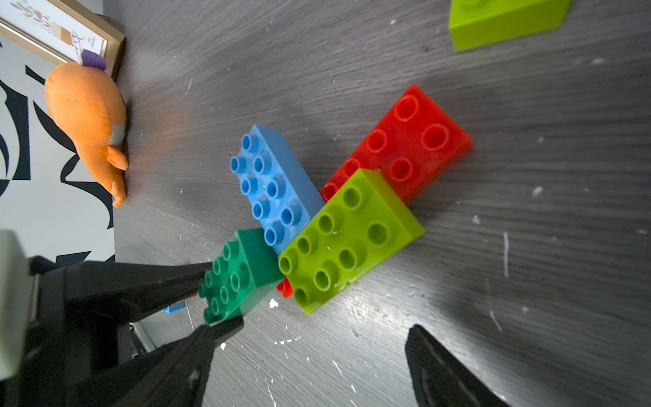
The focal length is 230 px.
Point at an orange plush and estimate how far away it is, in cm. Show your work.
Position in the image: (87, 116)
Endpoints: (74, 145), (126, 110)
Span in pixels = √((126 - 74)² + (145 - 110)²) = 63 px
Real span ≈ 10.8 cm
Depth = focal length × real span / span in pixels = 230 × 10.8 / 63 = 39.4 cm
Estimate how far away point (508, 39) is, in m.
0.09
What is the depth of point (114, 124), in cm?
40.3
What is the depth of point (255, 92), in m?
0.19
